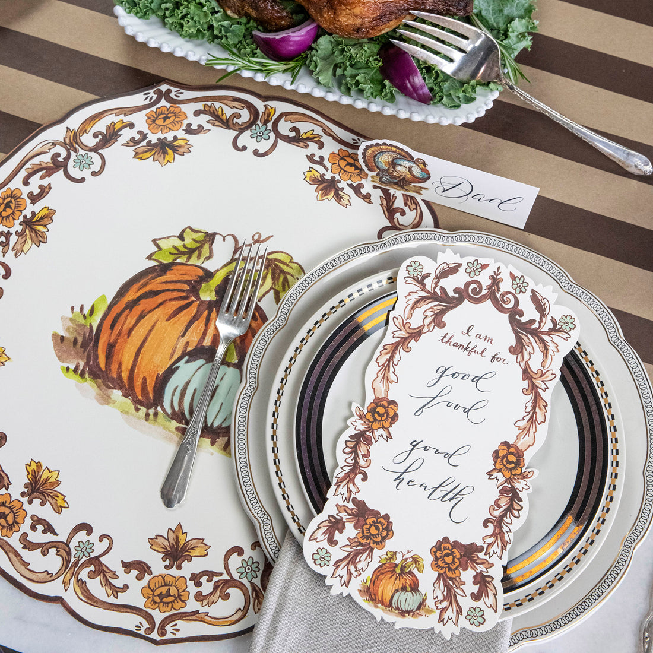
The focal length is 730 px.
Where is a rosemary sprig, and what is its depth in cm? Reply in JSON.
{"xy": [256, 64], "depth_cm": 48.4}
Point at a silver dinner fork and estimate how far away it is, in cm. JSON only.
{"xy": [227, 332], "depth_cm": 48.4}
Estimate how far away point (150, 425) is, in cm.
48.5
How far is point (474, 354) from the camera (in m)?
0.459
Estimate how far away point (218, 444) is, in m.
0.484
